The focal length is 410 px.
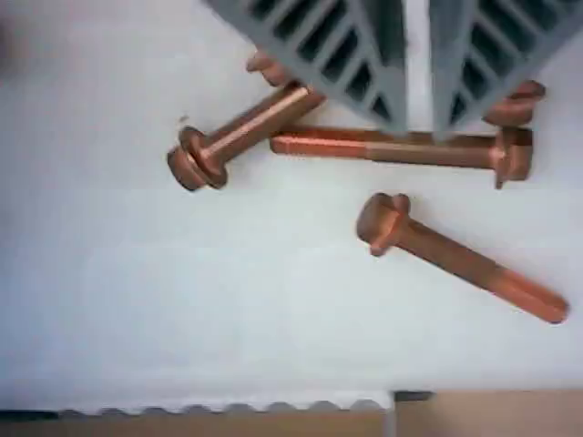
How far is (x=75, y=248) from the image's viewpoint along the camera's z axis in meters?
0.211

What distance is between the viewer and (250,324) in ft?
0.683

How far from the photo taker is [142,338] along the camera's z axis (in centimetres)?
20.8

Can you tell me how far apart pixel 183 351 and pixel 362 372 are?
0.089 meters

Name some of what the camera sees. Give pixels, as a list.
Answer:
- copper bolts (392, 147)

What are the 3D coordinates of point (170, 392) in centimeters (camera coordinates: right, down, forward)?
(-5.4, 8.8, 20.3)

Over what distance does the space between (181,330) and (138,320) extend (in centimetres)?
2.2

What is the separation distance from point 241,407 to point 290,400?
0.024 m

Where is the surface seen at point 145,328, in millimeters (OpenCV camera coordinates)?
(-68, 58, 208)

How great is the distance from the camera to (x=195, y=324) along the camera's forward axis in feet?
0.684

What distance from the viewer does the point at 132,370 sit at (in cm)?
20.4

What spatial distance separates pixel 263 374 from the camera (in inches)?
8.08

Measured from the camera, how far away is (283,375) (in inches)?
8.08

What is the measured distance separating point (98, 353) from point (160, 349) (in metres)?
0.030

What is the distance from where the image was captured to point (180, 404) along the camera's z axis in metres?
0.201
